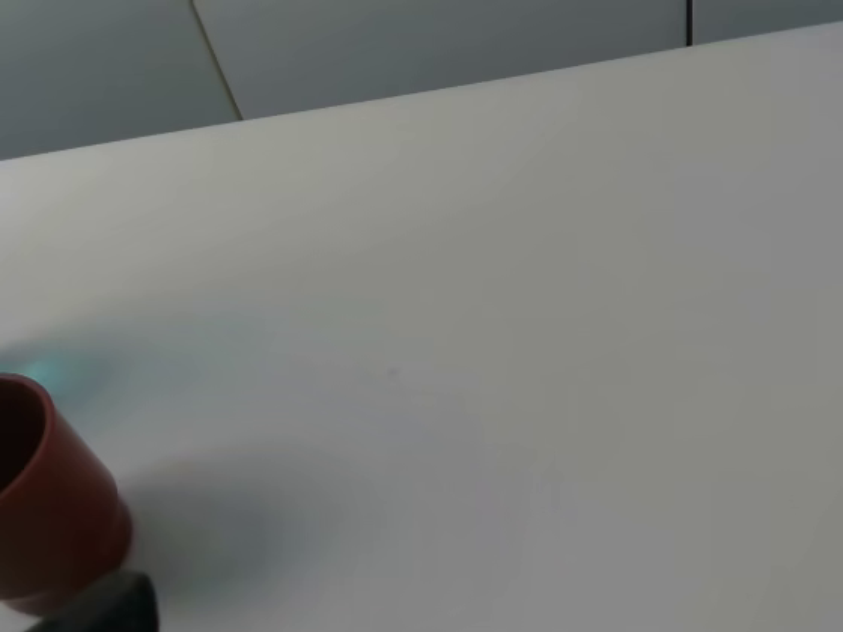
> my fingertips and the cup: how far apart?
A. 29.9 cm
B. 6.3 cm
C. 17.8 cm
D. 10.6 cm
A
